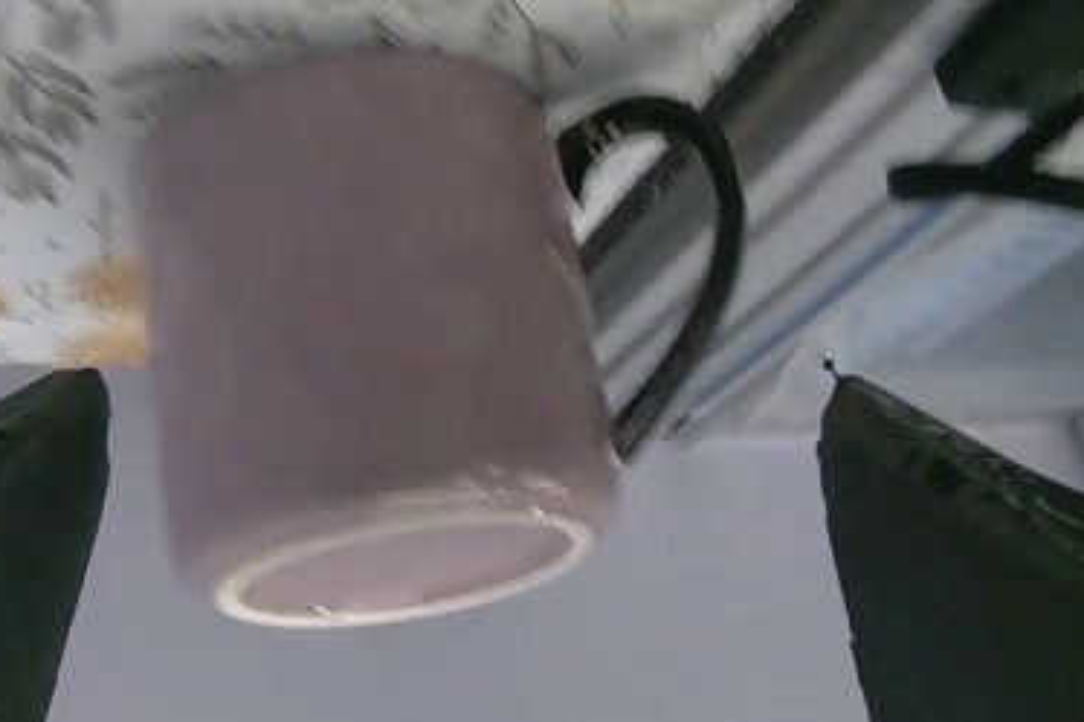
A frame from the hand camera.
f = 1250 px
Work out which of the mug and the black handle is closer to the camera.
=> mug
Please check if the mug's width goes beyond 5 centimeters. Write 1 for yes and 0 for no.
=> 1
